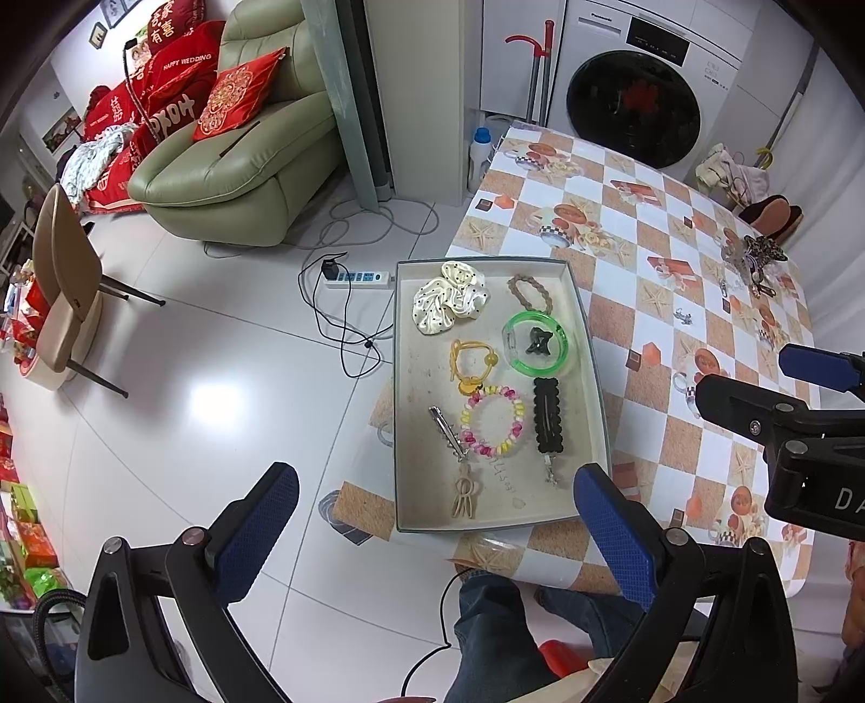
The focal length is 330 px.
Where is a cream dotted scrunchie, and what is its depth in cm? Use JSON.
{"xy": [449, 294], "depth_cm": 33.4}
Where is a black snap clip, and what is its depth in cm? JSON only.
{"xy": [549, 416], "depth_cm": 33.5}
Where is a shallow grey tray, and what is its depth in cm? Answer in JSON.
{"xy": [597, 389], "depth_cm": 32.2}
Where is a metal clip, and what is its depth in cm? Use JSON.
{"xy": [446, 432], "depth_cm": 32.8}
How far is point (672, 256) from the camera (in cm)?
42.0
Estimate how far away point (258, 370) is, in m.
0.993
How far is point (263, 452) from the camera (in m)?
0.903
